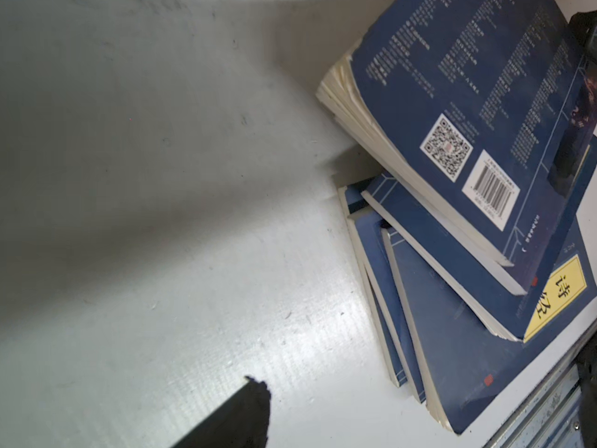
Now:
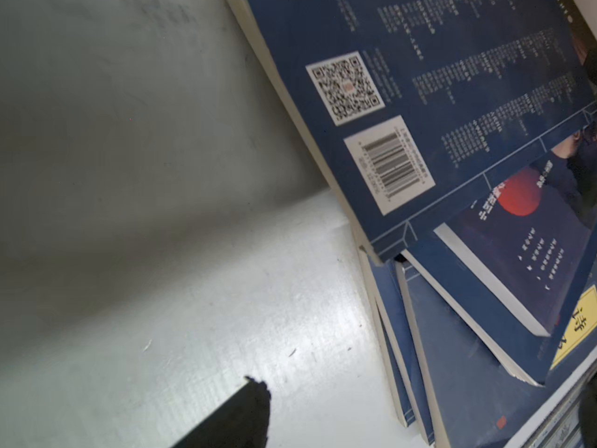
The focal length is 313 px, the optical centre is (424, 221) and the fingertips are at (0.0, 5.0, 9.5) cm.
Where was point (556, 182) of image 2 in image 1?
[532, 155]
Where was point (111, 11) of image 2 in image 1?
out of view
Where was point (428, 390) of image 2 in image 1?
[417, 351]
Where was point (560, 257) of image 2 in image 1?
[536, 222]
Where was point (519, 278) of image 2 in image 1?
[496, 241]
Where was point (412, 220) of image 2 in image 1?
[397, 188]
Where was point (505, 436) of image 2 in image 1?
[492, 392]
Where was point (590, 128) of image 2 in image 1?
[567, 106]
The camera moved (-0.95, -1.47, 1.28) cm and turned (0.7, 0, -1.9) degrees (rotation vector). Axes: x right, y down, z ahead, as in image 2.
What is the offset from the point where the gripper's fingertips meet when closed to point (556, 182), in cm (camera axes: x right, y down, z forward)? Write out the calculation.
Same point in image 1: (532, 155)
Lens distortion: small
With the camera's turn undone = (532, 155) rotated by (-0.7, 0, 1.9) degrees = (534, 163)
Shift in x = 534 − 556 = -22 px
Pixels from centre = 534 − 424 = 110 px
Depth = (focal length × move right − pixels from centre × move ahead) ÷ shift = (313 × (-0.95) − 110 × 1.28) ÷ (-22) = (-297.35 − 140.8) ÷ (-22) = -438.15 ÷ (-22) = 19.9 cm
Right of the camera ≈ 8.4 cm
Down from the camera ≈ -2.3 cm
From the fingertips = (right, down, depth) − fingertips = (8.4, -2.3, 19.9) − (0.0, 5.0, 9.5) = (8.4, -7.3, 10.4) cm
Between the fingers? no
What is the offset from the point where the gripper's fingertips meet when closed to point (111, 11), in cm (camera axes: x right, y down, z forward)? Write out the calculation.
Same point in image 1: out of view, so can't triangulate
Depth ≈ 11.4 cm
Right of the camera ≈ -11.4 cm
Down from the camera ≈ -7.2 cm
From the fingertips = (right, down, depth) − fingertips = (-11.4, -7.2, 11.4) − (0.0, 5.0, 9.5) = (-11.4, -12.2, 1.9) cm
Between the fingers? no
